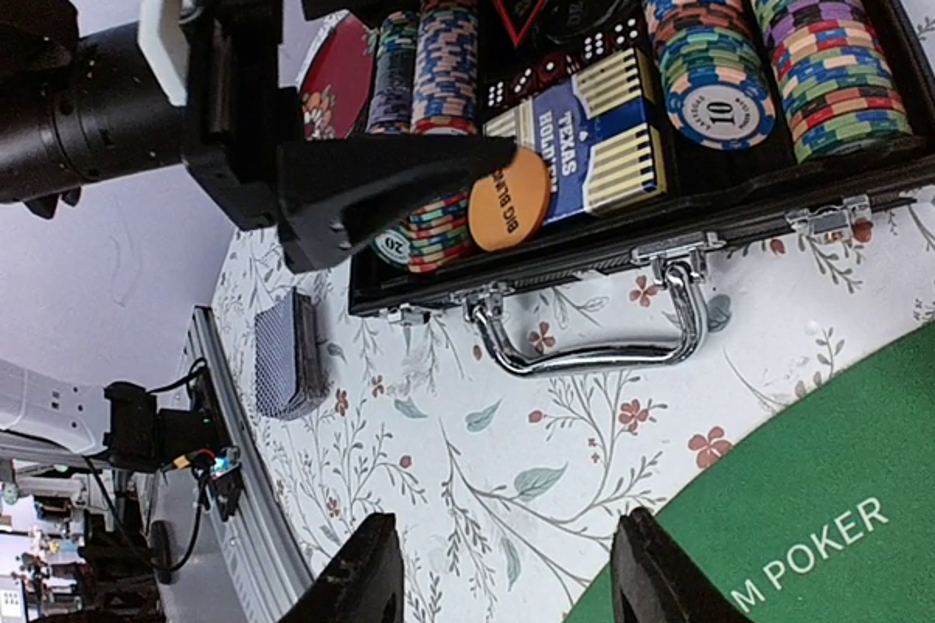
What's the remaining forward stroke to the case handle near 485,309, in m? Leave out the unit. 0.139
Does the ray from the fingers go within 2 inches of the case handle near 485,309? Yes
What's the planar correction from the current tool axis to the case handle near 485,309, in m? 0.007 left; 0.029 down
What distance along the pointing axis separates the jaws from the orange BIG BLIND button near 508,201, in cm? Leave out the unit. 15.7
